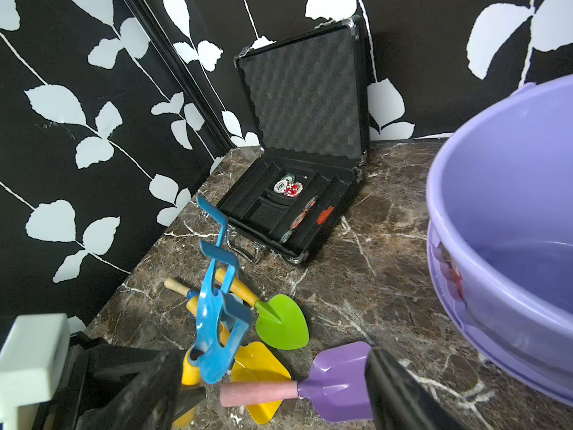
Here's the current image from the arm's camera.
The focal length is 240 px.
Can you tell me whether the surface at (30, 139) or the surface at (140, 205) is closer to the camera? Answer: The surface at (30, 139)
How far does the surface at (438, 210) lie from the point of view of this shot? Measure in centimetres. Answer: About 18.1 cm
The surface at (154, 69) is how far from the camera? Measure in centimetres. Answer: About 65.5 cm
